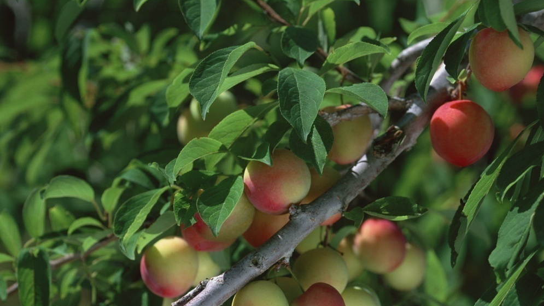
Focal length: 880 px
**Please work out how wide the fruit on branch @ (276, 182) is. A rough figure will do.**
4 centimetres

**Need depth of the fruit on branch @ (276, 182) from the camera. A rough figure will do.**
56 centimetres

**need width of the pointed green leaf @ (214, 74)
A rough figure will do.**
2 centimetres

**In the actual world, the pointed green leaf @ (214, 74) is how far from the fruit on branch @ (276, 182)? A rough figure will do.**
8 centimetres

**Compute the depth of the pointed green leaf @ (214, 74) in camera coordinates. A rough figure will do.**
54 centimetres

